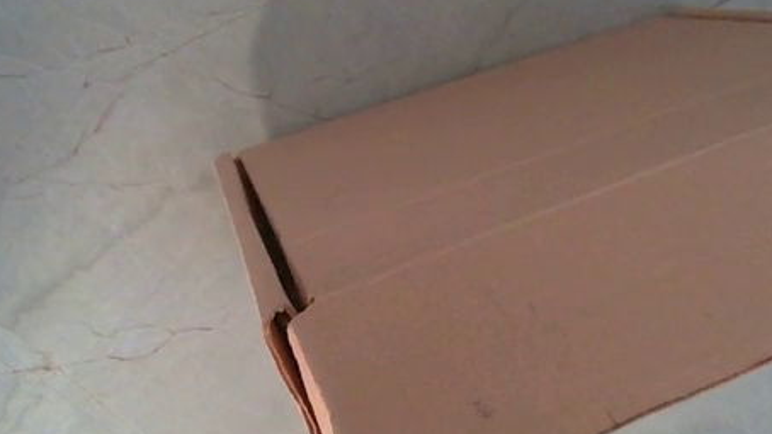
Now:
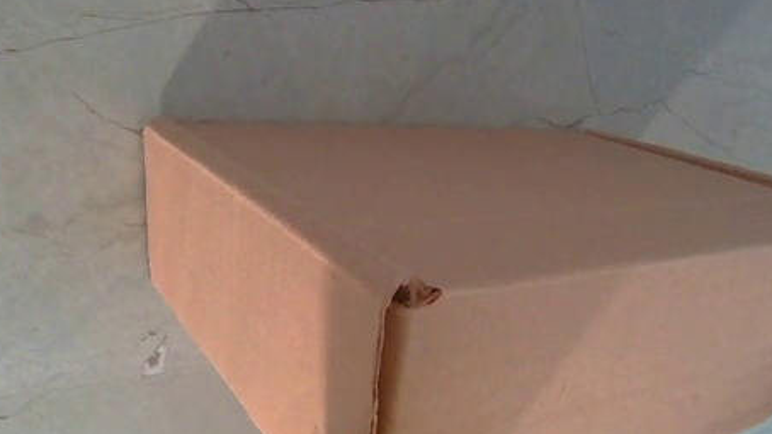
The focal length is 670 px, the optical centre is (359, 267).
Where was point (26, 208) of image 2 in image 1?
[196, 170]
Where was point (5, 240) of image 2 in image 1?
[186, 197]
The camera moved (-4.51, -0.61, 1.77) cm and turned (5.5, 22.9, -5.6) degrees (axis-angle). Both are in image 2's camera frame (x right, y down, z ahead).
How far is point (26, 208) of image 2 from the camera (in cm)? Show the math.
In image 1: (196, 170)
Lens distortion: small
Corrected for the turn = (196, 170) rotated by (-5.5, -22.9, 5.6) degrees = (-123, 189)
Shift in x = -123 - 26 = -149 px
Pixels from centre = -123 - 359 = -482 px
Depth = (focal length × move right - pixels from centre × move ahead) / shift = (670 × (-4.51) - (-482) × 1.77) / (-149) = (-3021.7 - (-853.14)) / (-149) = -2168.56 / (-149) = 14.6 cm
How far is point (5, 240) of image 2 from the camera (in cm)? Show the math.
In image 1: (186, 197)
Lens distortion: small
Corrected for the turn = (186, 197) rotated by (-5.5, -22.9, 5.6) degrees = (-143, 219)
Shift in x = -143 - 5 = -148 px
Pixels from centre = -143 - 359 = -502 px
Depth = (focal length × move right - pixels from centre × move ahead) / shift = (670 × (-4.51) - (-502) × 1.77) / (-148) = (-3021.7 - (-888.54)) / (-148) = -2133.16 / (-148) = 14.4 cm
